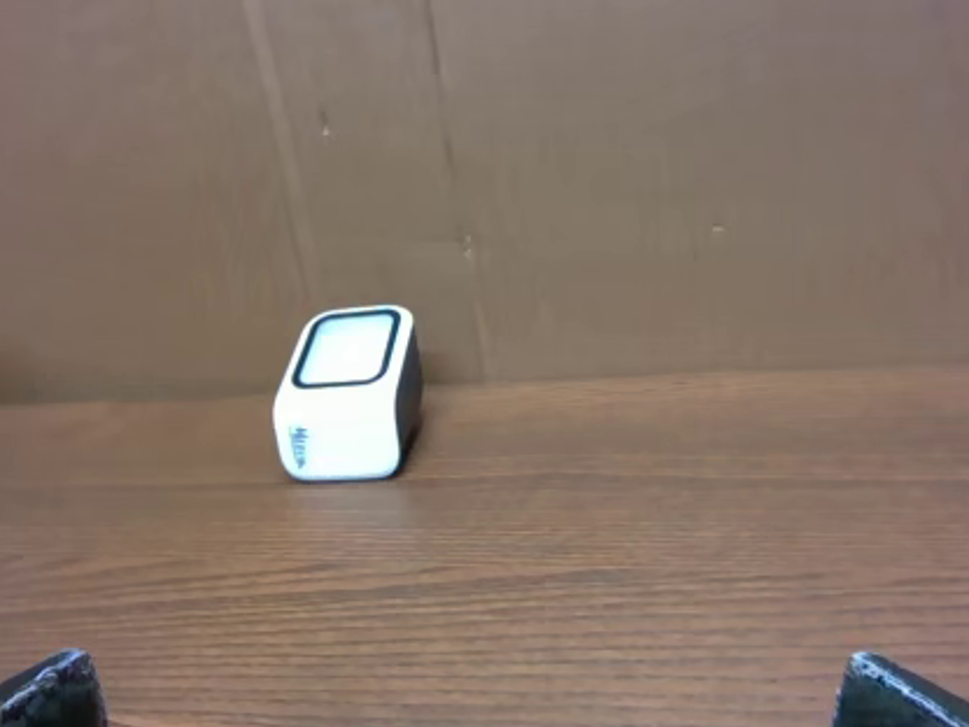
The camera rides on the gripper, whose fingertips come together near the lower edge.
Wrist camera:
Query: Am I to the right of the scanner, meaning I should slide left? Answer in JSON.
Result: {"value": true}
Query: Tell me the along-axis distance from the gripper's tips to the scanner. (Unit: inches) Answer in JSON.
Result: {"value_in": 16.1}
